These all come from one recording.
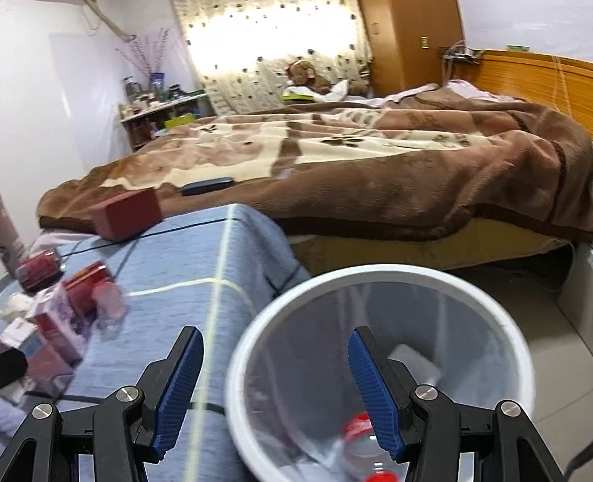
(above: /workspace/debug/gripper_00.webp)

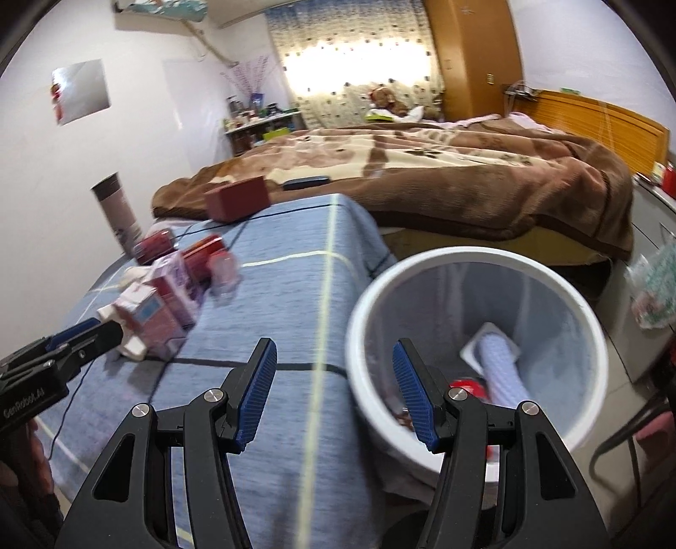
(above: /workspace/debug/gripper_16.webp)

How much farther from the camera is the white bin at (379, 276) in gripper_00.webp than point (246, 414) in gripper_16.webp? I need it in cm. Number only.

22.1

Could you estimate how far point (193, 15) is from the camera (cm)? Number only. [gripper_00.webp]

199.3

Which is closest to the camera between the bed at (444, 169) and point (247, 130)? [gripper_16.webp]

bed at (444, 169)

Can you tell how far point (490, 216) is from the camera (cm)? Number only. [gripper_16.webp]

52.9

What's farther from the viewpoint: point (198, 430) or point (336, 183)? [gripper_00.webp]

point (336, 183)

